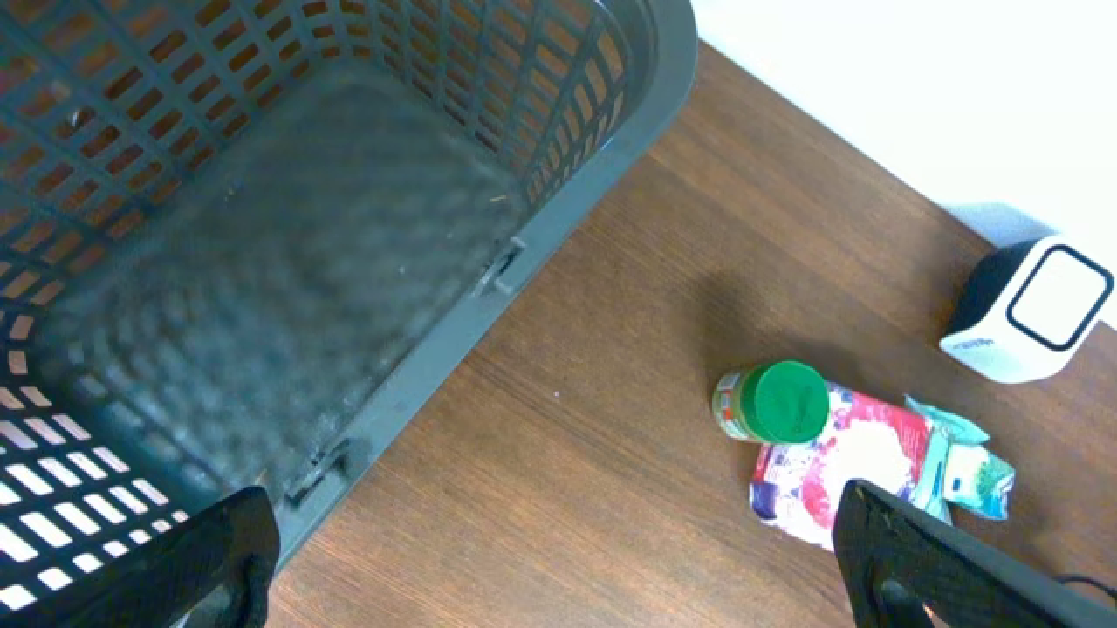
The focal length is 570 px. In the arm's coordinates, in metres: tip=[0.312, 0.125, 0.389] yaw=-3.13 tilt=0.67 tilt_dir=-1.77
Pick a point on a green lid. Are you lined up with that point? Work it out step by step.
Green lid: pixel (786, 400)
Spot straight below the gripper: (480, 445)
Offset right in the picture ≈ 0.236 m
Offset up in the picture ≈ 0.037 m
Picture right, in the arm's axes = (cos(yaw), sin(yaw)) = (cos(-3.13), sin(-3.13)) = (-1.000, -0.012)
Picture up, in the arm's axes = (-sin(yaw), cos(yaw)) = (0.012, -1.000)
Move = offset right × picture right + offset up × picture up = 0.236 × (-1.000, -0.012) + 0.037 × (0.012, -1.000) = (-0.236, -0.040) m
Goal = tip + move = (0.312, 0.125) + (-0.236, -0.040) = (0.076, 0.085) m
Distance to move = √((-0.236)² + (-0.040)²) = 0.239 m
Lined up (within 0.02 m)? 0.239 ≥ 0.02, so no
